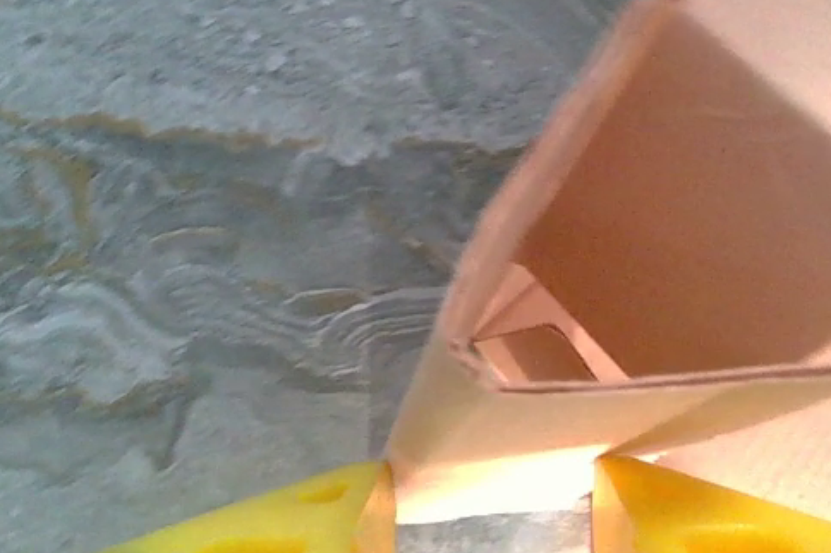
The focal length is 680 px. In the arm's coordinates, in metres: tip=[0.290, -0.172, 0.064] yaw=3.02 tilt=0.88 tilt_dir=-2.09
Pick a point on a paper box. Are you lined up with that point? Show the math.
Paper box: at (739, 268)
Going straight down, the gripper lands at: (491, 496)
Gap right in the picture: about 0.016 m
Gap up in the picture: about 0.025 m
Picture right, in the arm's axes = (cos(yaw), sin(yaw)) = (cos(3.02), sin(3.02)) = (-0.993, 0.121)
Picture up, in the arm's axes = (-sin(yaw), cos(yaw)) = (-0.121, -0.993)
Move = gap right * picture right + gap up * picture up = 0.016 * (-0.993, 0.121) + 0.025 * (-0.121, -0.993) = (-0.019, -0.023) m
New position = tip + move = (0.290, -0.172) + (-0.019, -0.023) = (0.271, -0.195) m
Distance to move = sqrt((-0.019)^2 + (-0.023)^2) = 0.030 m
Lined up (within 0.02 m)? 0.030 >= 0.02, so no
